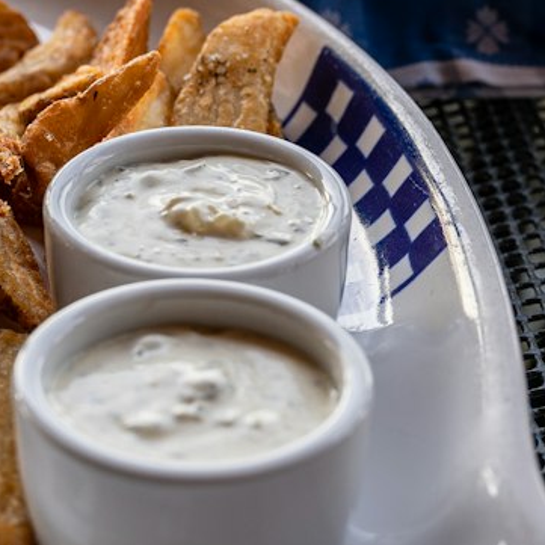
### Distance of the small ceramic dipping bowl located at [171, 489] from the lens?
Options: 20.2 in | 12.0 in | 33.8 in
20.2 in

